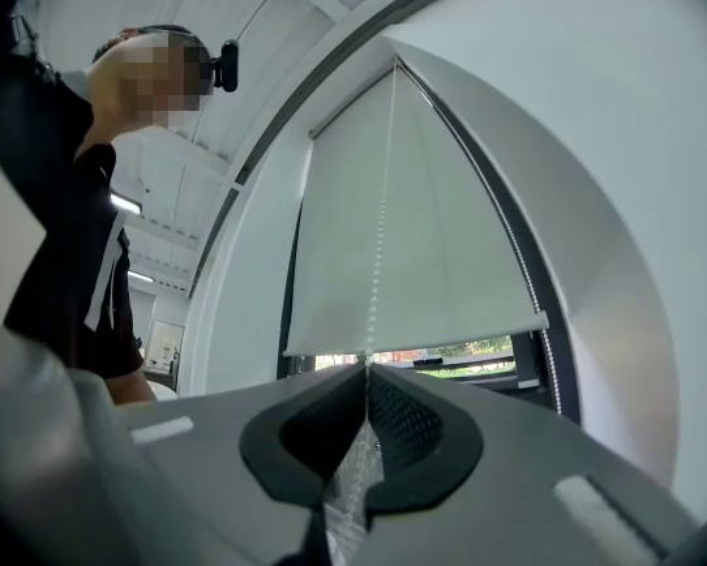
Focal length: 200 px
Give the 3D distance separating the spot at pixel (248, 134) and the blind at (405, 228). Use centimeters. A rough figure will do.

About 157 centimeters

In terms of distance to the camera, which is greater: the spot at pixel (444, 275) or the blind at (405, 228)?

The blind at (405, 228)

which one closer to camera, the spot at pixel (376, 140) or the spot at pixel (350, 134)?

The spot at pixel (376, 140)

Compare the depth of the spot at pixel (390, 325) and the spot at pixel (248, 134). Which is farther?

The spot at pixel (248, 134)

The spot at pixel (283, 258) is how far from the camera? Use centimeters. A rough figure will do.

About 79 centimeters

